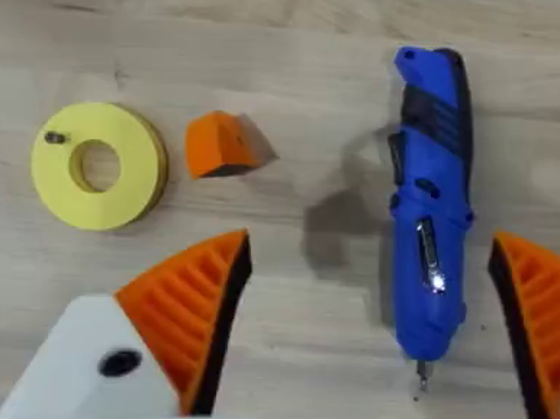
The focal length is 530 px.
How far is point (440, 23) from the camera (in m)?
0.37
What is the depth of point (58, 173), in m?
0.37
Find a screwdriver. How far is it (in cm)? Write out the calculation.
Location: (430, 197)
Edge pixels: (430, 50), (430, 361)
Span in pixels = 361 - 50 = 311 px
True span ~ 20.4 cm
Distance = focal length * true span / span in pixels = 530 * 20.4 / 311 = 34.8 cm
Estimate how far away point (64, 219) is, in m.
0.37
